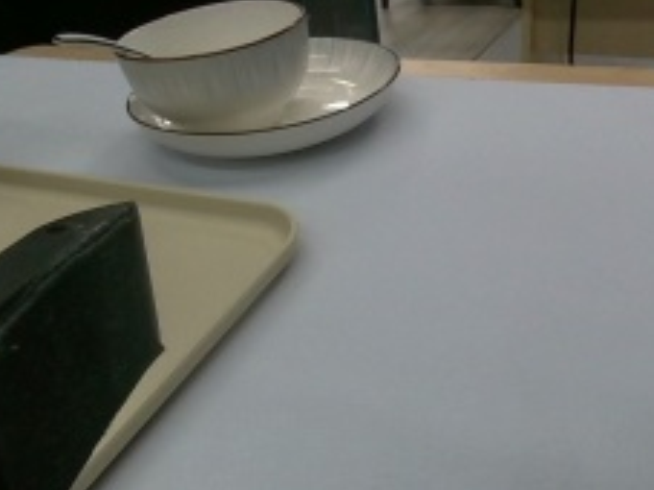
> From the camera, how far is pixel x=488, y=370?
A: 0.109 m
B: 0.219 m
B
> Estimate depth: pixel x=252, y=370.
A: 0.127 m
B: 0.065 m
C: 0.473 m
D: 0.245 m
D
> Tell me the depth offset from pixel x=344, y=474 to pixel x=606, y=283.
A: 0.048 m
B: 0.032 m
A
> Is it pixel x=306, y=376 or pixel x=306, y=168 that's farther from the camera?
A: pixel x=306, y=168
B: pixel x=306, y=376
A
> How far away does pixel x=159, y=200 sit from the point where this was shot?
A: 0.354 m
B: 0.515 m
A
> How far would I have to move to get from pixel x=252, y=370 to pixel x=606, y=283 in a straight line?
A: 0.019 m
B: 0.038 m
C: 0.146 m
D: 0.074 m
C
